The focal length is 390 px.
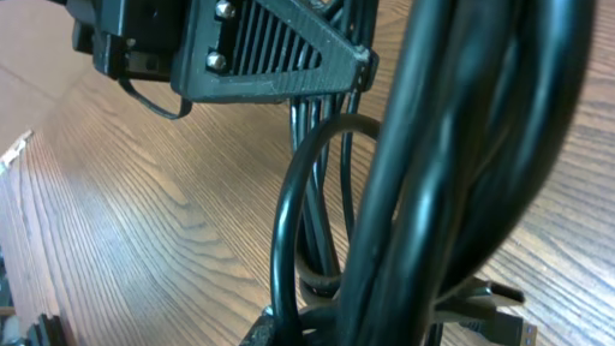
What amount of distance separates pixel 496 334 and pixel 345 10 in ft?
0.66

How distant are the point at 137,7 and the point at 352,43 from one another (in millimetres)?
88

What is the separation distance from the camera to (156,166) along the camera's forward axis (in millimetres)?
489

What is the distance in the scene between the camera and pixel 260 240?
0.36m

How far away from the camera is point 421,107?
0.07 meters

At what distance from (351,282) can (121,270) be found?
0.43 meters

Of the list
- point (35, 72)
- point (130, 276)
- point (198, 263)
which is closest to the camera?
point (198, 263)

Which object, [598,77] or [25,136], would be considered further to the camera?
[25,136]

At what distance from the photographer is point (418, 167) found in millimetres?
64

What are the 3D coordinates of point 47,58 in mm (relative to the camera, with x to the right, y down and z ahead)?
(-441, -195, 688)

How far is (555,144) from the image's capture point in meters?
0.06

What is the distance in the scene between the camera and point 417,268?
63 millimetres

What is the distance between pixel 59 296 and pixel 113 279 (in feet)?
0.31

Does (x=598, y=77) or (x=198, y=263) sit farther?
(x=198, y=263)

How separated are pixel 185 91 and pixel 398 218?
0.14 m

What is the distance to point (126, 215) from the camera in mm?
478

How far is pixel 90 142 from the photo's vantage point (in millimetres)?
605

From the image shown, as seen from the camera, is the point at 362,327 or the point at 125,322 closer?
the point at 362,327

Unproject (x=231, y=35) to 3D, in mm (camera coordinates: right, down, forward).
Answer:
(-32, -58, 168)

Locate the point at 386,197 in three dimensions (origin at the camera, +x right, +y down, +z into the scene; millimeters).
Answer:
(14, 4, 68)

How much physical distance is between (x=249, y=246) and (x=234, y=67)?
0.720 ft

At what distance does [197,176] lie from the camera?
1.444ft

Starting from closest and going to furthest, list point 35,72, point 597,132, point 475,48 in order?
point 475,48 → point 597,132 → point 35,72
